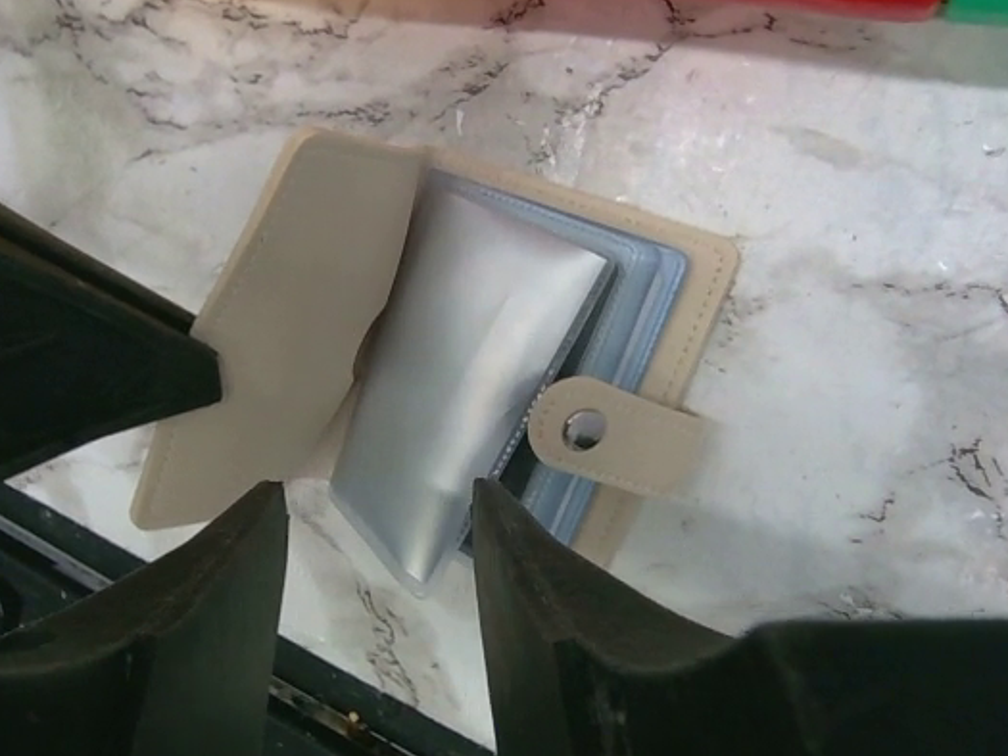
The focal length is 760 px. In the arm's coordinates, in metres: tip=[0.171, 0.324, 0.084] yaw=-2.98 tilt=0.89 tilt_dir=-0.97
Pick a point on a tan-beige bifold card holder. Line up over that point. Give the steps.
Tan-beige bifold card holder: pixel (507, 325)
Going straight down, the gripper lands at: (470, 463)
Gap right in the image ≈ 0.010 m
Gap up in the image ≈ 0.034 m
Image right, in the arm's axes = (cos(yaw), sin(yaw)) = (cos(-2.98), sin(-2.98)) = (-0.987, -0.161)
Image up, in the arm's axes = (-sin(yaw), cos(yaw)) = (0.161, -0.987)
Move = gap right × image right + gap up × image up = 0.010 × (-0.987, -0.161) + 0.034 × (0.161, -0.987) = (-0.004, -0.035) m
Goal = tip + move = (0.171, 0.324) + (-0.004, -0.035) = (0.167, 0.289) m
Length of the move = √((-0.004)² + (-0.035)²) = 0.035 m
Lined up already (within 0.02 m)? 0.035 ≥ 0.02, so no
